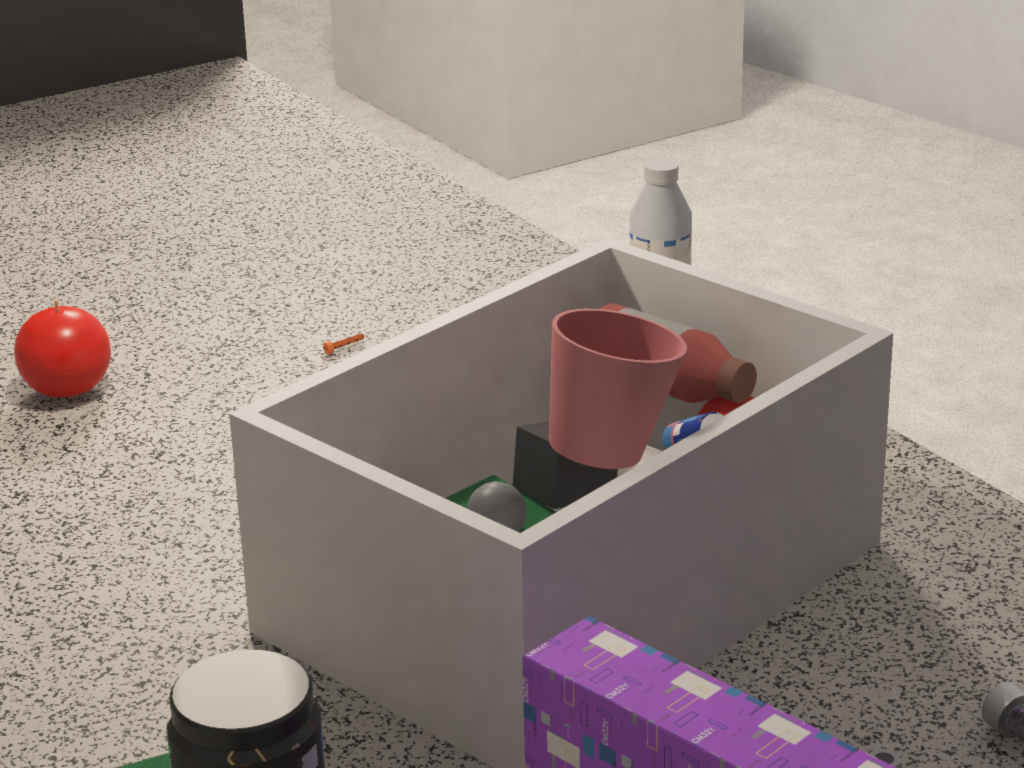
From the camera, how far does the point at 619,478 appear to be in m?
1.30

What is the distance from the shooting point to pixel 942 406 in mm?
3293

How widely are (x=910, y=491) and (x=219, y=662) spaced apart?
2.093 feet

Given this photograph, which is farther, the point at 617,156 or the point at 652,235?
the point at 617,156

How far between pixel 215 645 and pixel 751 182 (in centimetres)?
282.9

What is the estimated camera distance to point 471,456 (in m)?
1.57

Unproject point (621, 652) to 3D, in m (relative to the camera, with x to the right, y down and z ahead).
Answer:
(0.058, 0.142, 1.126)

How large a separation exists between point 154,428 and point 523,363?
1.120 ft

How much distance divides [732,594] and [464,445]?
24.8 centimetres

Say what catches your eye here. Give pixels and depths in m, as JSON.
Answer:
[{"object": "bolt", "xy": [341, 343], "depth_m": 1.854}, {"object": "ball", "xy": [499, 504], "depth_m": 1.398}]

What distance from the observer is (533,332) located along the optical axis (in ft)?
5.18

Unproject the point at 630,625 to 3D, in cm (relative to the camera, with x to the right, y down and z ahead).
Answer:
(7.5, 15.2, 133.9)

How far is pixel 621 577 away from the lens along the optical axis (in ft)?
4.32

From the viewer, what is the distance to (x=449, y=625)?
130.4cm

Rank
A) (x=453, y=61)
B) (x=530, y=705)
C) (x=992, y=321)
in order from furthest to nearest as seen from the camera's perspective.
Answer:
(x=453, y=61) > (x=992, y=321) > (x=530, y=705)

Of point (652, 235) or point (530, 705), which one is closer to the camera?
point (530, 705)

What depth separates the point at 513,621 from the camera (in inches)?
49.55

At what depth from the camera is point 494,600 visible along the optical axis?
4.147ft
